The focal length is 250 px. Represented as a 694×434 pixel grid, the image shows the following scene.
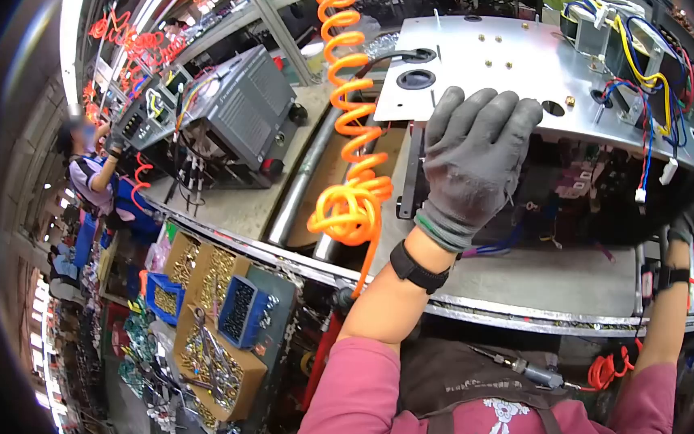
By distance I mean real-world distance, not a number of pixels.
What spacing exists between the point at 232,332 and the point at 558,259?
66.4 cm

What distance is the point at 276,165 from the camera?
0.623 metres

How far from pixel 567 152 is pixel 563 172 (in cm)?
3.2

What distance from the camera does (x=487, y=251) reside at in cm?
38.9

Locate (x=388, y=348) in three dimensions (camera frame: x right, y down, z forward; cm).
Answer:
(4.6, 15.4, 26.1)

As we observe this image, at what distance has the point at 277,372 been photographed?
43.4 cm

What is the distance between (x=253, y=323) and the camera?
45.4 centimetres

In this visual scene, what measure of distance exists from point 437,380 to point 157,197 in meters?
1.413

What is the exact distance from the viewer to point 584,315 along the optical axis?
0.264 meters

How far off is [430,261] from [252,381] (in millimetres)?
410

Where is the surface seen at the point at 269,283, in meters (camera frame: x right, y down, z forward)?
(-0.169, 0.142, 0.507)

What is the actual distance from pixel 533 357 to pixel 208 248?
827 millimetres

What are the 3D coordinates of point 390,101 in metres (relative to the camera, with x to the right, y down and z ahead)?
(0.040, -0.112, 0.219)

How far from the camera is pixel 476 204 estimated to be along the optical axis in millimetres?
182

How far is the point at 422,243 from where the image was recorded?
242 mm

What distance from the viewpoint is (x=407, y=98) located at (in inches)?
8.47

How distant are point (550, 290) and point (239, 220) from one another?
759 mm

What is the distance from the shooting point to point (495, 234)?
0.393m
